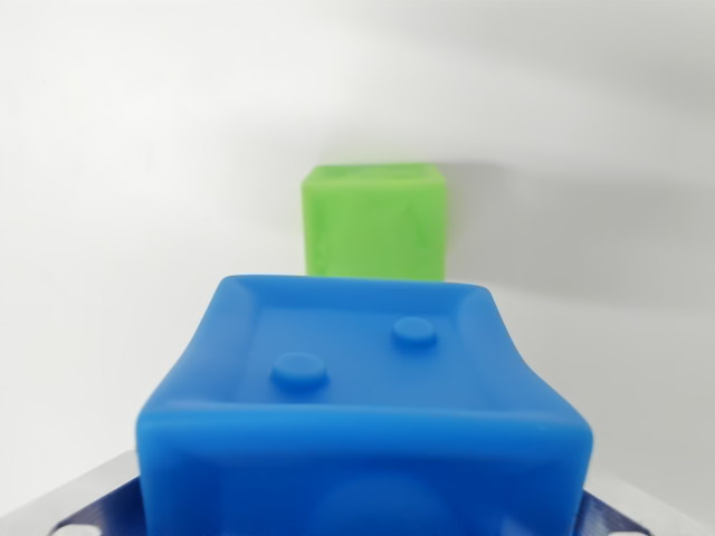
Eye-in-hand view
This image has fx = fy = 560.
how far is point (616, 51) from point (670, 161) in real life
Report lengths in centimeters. ~5.5 centimeters.
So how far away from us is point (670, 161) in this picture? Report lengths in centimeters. ~25.3 centimeters.
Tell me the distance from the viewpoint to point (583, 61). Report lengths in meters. ~0.242 meters.
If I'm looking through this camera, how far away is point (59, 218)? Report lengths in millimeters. ~264 millimeters.
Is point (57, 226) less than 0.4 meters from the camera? Yep.
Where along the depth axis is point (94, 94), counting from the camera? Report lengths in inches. ~9.8 inches.
